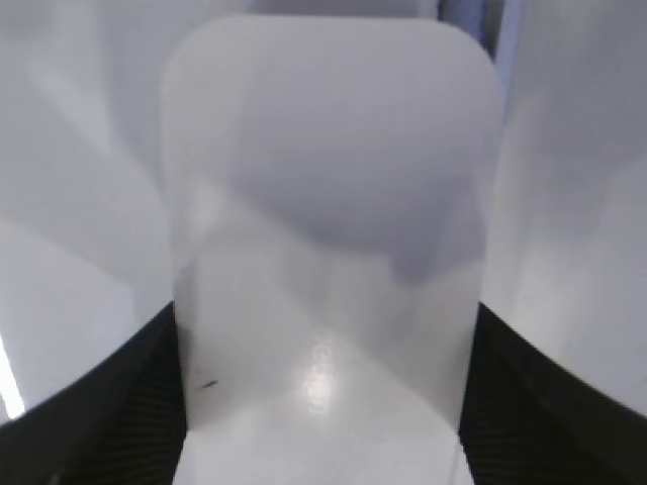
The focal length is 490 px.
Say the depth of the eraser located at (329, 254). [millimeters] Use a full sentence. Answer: Along the camera's viewing axis, the eraser located at (329, 254) is 94 mm out.
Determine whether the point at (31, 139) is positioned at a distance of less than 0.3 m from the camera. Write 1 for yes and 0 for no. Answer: 1
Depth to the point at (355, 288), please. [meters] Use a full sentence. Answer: The camera sees the point at (355, 288) at a depth of 0.10 m.
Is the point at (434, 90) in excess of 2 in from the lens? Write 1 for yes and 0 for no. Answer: 1
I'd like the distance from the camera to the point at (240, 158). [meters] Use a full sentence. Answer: The z-distance from the camera to the point at (240, 158) is 0.09 m.
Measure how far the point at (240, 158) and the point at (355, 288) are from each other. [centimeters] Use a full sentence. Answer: The point at (355, 288) lies at a distance from the point at (240, 158) of about 3 cm.
